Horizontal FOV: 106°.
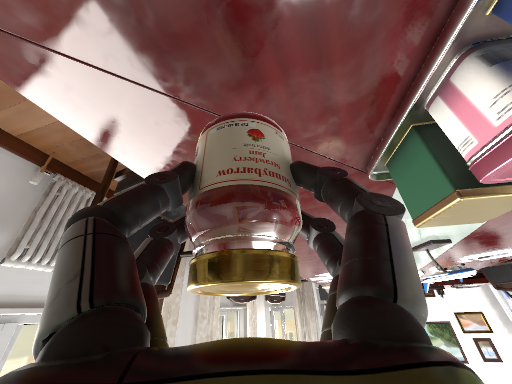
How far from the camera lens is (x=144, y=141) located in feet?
0.935

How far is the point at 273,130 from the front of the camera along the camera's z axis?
12.7 centimetres

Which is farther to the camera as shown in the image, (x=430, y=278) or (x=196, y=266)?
(x=430, y=278)

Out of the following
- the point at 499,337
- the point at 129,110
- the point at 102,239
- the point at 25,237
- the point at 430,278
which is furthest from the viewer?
the point at 499,337

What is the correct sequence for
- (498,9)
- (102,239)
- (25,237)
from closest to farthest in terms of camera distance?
(102,239), (498,9), (25,237)

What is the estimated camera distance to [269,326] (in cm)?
551.4

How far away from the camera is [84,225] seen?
6.3cm

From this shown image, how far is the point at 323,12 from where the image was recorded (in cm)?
16.8

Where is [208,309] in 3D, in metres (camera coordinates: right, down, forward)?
(-0.668, 1.652, 2.740)

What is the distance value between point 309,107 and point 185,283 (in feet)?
9.212

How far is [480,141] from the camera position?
18.3 centimetres

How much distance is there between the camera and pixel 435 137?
0.835 feet

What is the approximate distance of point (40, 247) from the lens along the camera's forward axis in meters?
1.156

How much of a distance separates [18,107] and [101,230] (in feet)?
5.379

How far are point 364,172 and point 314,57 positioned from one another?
252mm

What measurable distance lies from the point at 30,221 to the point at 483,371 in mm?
7632

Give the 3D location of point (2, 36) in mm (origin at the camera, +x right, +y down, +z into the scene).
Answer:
(-225, -138, 173)

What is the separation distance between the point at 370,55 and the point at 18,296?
1.886m

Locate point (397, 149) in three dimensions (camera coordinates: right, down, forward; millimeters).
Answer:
(223, -67, 307)

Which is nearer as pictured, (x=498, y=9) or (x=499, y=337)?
(x=498, y=9)

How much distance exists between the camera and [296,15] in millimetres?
169

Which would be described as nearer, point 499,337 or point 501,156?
point 501,156

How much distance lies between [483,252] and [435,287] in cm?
317.3
